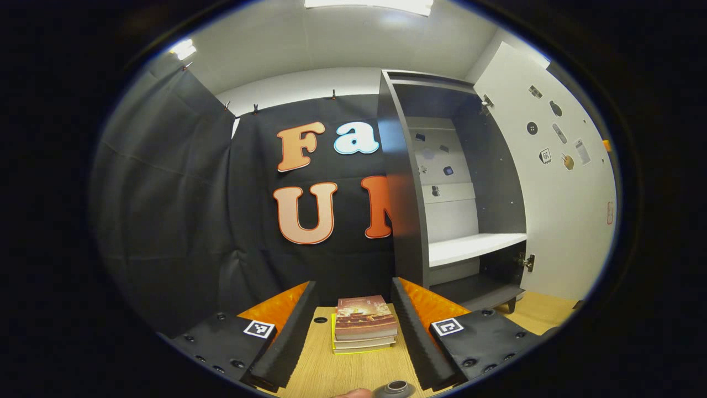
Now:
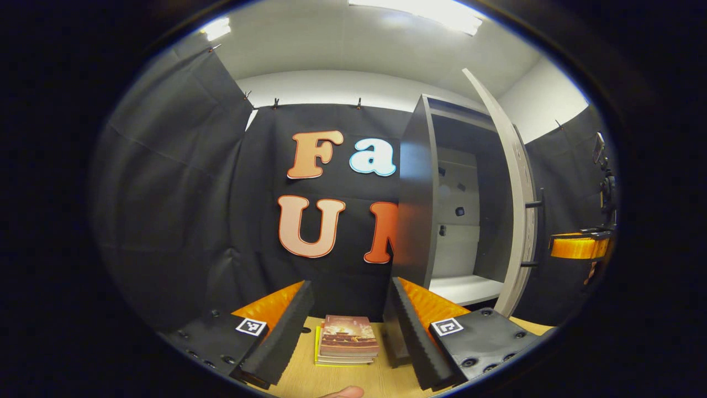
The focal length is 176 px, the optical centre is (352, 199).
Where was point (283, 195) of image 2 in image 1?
[277, 188]
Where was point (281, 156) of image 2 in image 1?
[269, 153]
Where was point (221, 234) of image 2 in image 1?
[225, 236]
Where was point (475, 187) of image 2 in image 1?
[458, 146]
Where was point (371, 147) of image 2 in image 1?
[352, 130]
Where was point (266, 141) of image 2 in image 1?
[253, 144]
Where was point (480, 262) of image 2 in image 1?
[483, 216]
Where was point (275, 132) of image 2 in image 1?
[259, 134]
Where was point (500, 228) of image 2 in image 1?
[492, 180]
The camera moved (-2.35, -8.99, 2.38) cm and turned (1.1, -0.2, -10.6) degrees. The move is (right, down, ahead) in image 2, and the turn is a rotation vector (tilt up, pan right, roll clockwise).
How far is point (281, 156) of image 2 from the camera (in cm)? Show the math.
Same point in image 1: (269, 153)
Lens distortion: too large to triangulate
Depth ≈ 83.6 cm
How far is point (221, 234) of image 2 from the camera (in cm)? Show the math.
Same point in image 1: (225, 236)
Lens distortion: too large to triangulate
Depth ≈ 66.5 cm
